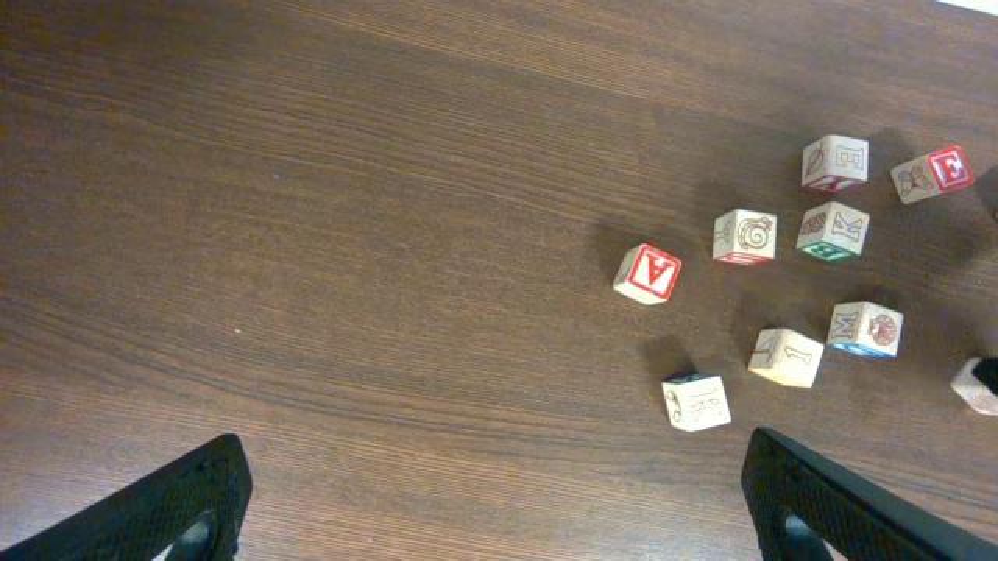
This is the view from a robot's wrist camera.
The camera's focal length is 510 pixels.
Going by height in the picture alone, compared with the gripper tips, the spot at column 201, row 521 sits lower.
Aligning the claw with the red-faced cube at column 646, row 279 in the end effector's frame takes 9.6 cm to the right and 7.2 cm down.
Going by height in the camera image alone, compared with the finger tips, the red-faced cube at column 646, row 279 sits higher.
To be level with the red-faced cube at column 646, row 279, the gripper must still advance 22.8 cm.
